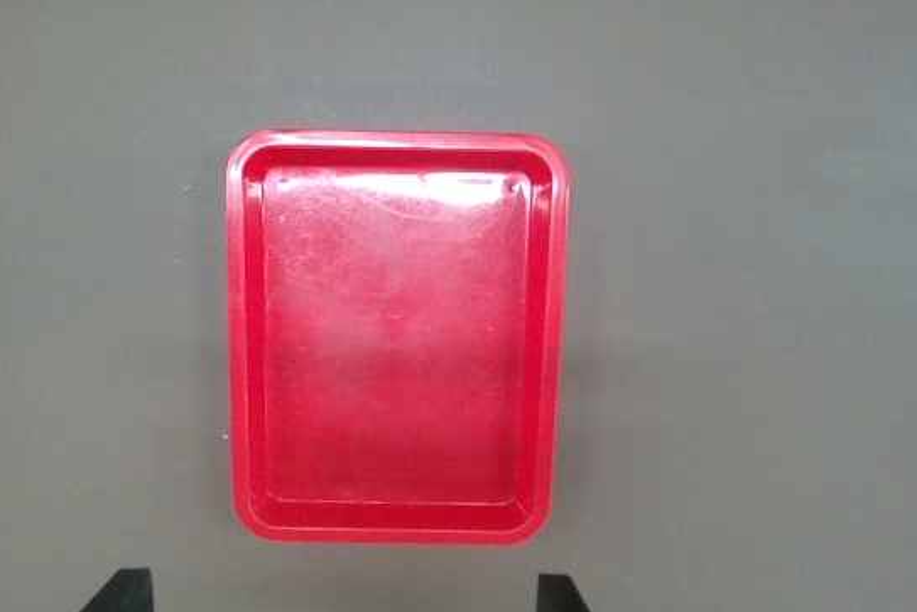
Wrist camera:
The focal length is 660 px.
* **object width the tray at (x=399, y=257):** 26.2cm
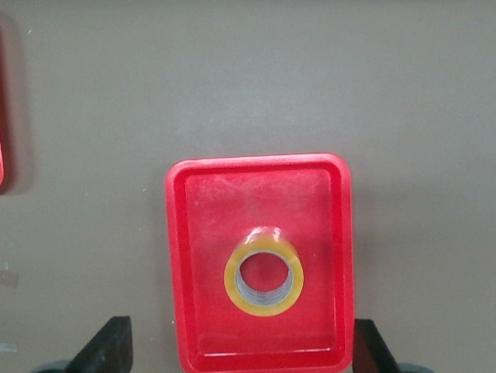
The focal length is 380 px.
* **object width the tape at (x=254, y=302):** 11.4cm
